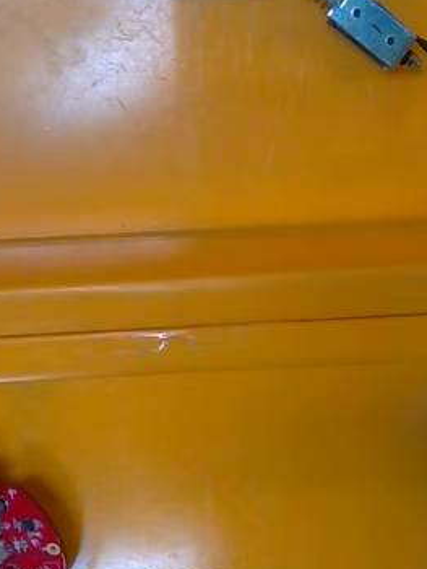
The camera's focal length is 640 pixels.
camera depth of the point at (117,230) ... 25.5 centimetres
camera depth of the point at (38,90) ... 24.4 centimetres
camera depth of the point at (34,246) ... 24.7 centimetres
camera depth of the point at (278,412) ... 27.0 centimetres
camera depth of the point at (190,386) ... 26.8 centimetres
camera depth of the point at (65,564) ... 27.3 centimetres
